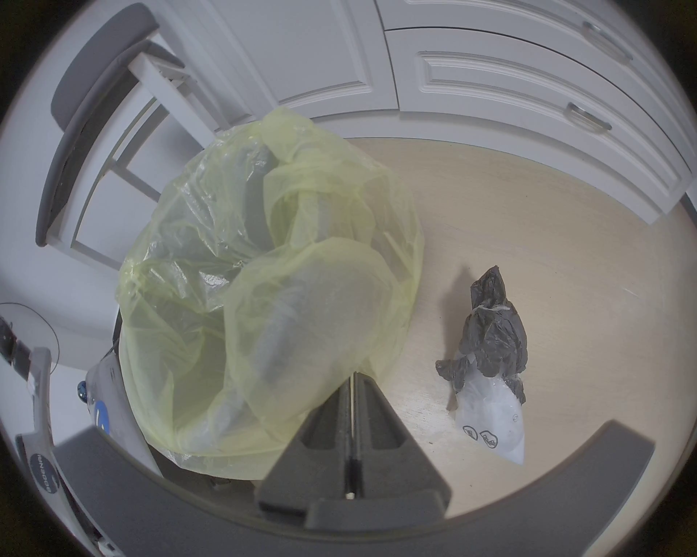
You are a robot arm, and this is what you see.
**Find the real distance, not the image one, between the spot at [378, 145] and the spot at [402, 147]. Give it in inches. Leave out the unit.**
2.5

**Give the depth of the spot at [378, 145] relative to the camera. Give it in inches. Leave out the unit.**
16.6

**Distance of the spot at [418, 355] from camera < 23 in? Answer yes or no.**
Yes

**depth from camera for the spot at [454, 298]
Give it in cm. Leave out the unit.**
25.9

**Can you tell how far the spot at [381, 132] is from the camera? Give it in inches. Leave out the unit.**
16.2

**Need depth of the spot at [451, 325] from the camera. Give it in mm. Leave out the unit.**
248

